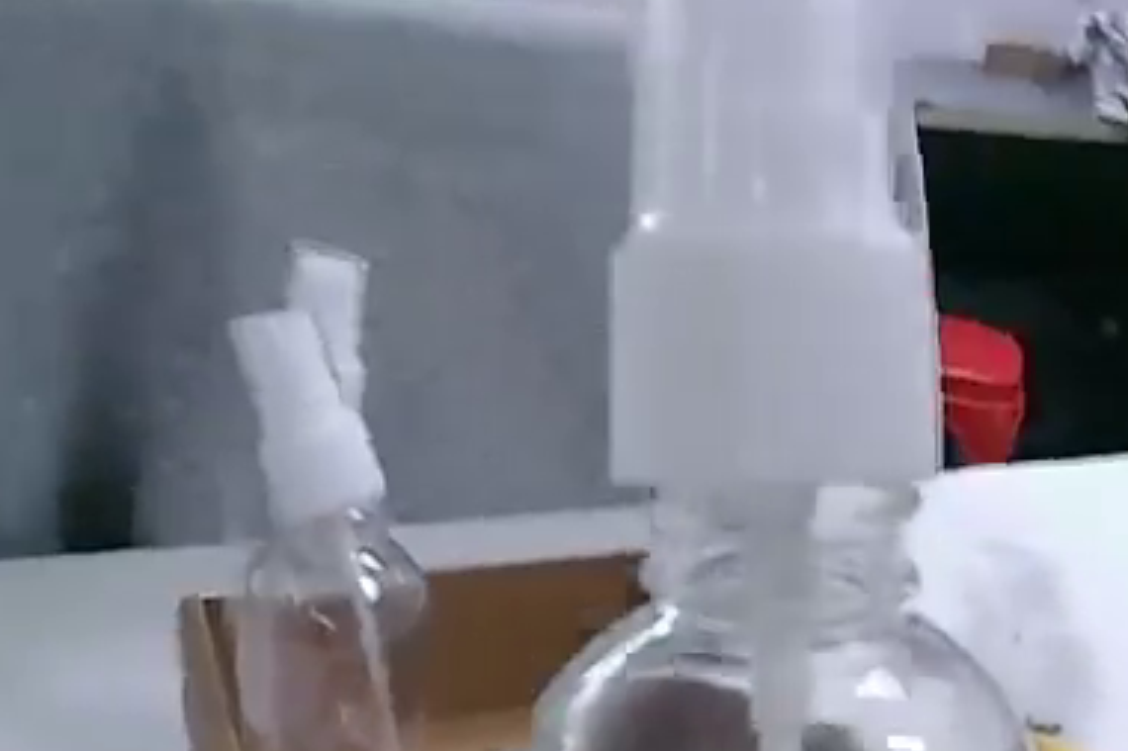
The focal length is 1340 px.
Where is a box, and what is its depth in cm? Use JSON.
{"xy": [506, 627], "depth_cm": 40.5}
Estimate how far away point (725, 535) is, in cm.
12.0
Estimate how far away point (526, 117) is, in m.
0.447
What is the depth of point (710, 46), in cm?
11.7
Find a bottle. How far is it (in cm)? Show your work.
Pixel: (328, 627)
Endpoints: (241, 598), (425, 596)
Span in the image = sqrt((425 - 241)^2 + (598 - 596)^2) = 184 px
True span ≈ 4.2 cm
Distance = focal length * true span / span in the image = 1340 * 4.2 / 184 = 30.6 cm
